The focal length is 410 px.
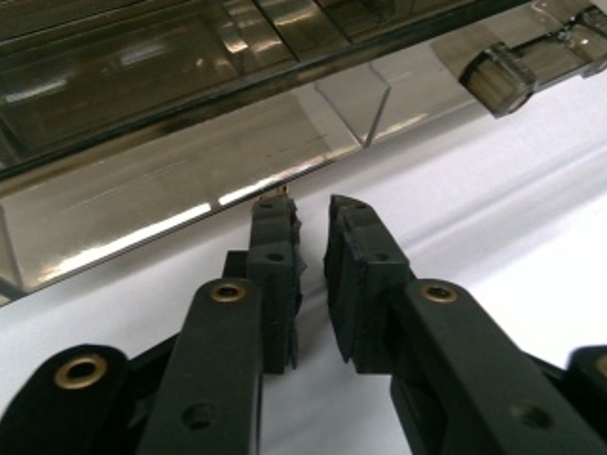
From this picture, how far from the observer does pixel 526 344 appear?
0.11 meters

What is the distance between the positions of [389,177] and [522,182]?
0.142 feet

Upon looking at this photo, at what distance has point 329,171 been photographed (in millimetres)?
133

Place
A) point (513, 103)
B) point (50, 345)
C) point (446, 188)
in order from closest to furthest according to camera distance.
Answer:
point (513, 103), point (50, 345), point (446, 188)

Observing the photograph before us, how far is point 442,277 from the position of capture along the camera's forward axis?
11.8cm

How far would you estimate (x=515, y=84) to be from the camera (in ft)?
0.25

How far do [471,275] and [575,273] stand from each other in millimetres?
31

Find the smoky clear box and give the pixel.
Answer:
(164, 122)

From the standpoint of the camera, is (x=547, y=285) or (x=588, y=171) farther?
(x=588, y=171)

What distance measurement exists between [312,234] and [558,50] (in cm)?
7.1

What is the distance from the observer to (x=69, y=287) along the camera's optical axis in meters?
0.11

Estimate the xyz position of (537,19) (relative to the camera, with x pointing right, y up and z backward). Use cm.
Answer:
(4.5, 4.0, -8.2)

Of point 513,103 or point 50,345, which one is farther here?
point 50,345

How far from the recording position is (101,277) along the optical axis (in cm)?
11.1

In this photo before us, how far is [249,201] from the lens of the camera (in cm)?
12.5

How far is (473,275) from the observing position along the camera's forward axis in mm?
119

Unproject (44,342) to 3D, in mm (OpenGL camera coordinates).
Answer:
(-67, -30, -102)

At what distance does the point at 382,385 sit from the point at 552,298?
2.19 inches
